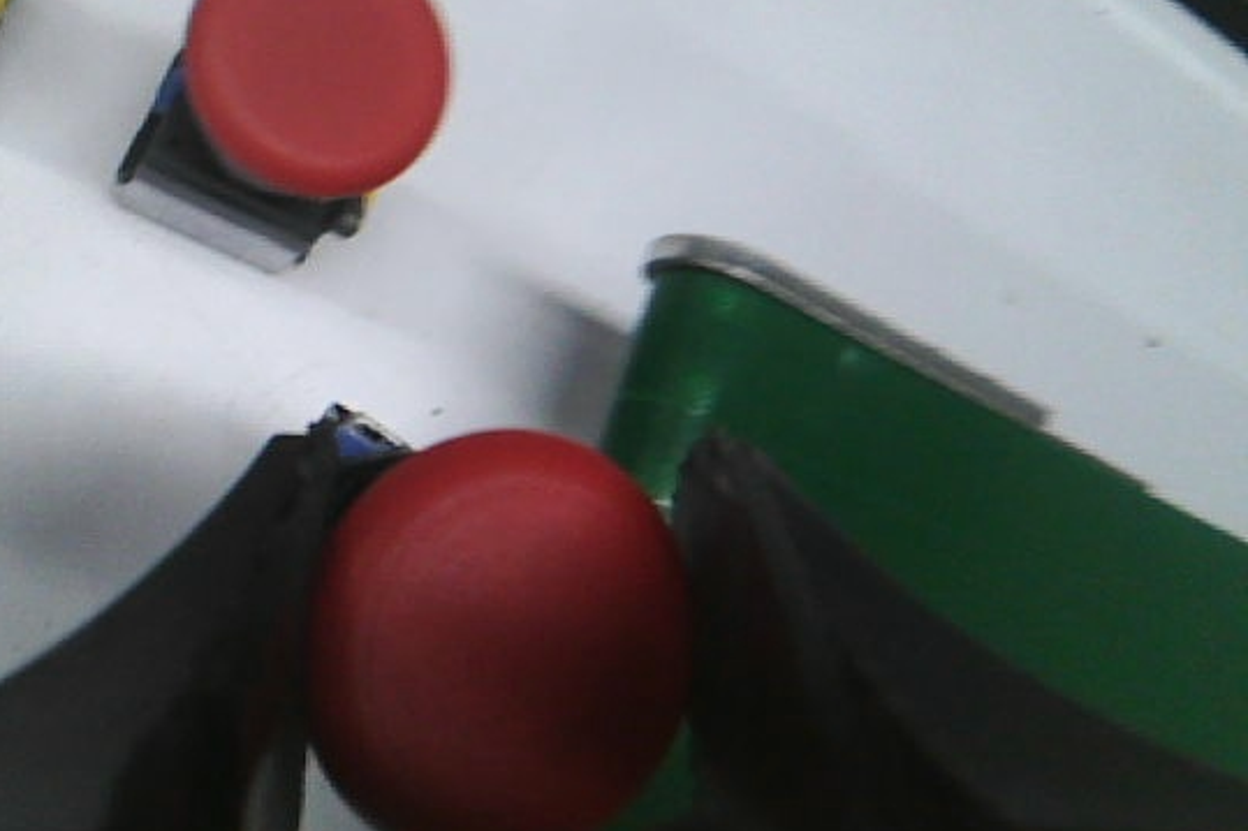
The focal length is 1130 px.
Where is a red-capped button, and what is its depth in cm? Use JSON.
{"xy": [313, 59], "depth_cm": 16.2}
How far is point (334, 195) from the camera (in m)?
0.165
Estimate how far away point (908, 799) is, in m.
0.070
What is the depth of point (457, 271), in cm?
24.8
